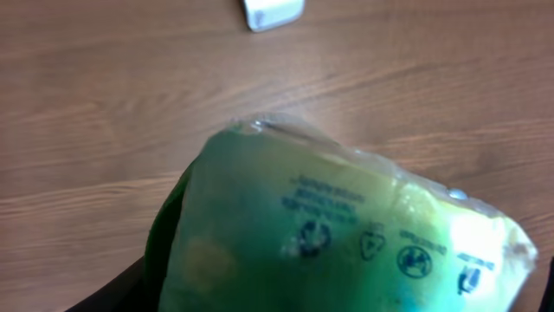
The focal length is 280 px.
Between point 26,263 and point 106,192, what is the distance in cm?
14.2

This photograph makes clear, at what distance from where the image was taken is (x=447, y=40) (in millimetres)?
484

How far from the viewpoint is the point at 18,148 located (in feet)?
1.31

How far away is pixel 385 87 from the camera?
1.529 ft

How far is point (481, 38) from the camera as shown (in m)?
0.49

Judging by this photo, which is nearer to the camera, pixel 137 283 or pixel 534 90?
pixel 137 283

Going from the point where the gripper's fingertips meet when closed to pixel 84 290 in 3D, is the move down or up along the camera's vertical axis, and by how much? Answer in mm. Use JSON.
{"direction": "down", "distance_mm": 158}

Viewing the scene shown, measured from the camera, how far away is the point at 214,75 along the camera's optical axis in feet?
1.43

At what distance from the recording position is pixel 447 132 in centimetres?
47.4

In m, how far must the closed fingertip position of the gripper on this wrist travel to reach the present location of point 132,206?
0.38

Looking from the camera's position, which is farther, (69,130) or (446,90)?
(446,90)

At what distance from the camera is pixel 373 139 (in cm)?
45.9

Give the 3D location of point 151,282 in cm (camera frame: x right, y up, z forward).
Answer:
(-2.8, -2.8, 6.3)

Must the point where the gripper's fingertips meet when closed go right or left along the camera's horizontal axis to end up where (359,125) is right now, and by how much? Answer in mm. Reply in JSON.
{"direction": "right", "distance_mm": 134}

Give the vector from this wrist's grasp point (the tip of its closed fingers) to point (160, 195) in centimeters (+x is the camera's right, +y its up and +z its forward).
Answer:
(-17.3, -2.4, 32.1)

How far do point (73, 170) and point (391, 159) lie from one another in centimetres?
48.8

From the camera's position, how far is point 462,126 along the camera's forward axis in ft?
1.57

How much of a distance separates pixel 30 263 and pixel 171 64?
346 millimetres

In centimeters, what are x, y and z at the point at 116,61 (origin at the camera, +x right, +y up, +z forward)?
(-24.3, 14.3, 42.1)

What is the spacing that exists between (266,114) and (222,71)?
95 millimetres

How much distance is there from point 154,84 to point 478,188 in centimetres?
55.6

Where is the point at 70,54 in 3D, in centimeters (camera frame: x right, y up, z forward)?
(-30.9, 15.3, 41.4)

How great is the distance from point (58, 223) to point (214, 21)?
0.38 m

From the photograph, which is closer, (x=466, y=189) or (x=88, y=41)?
(x=88, y=41)

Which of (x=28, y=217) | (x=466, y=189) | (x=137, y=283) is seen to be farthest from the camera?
(x=466, y=189)

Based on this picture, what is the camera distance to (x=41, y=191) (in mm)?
398

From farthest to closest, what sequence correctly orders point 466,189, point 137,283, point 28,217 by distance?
point 466,189 → point 28,217 → point 137,283
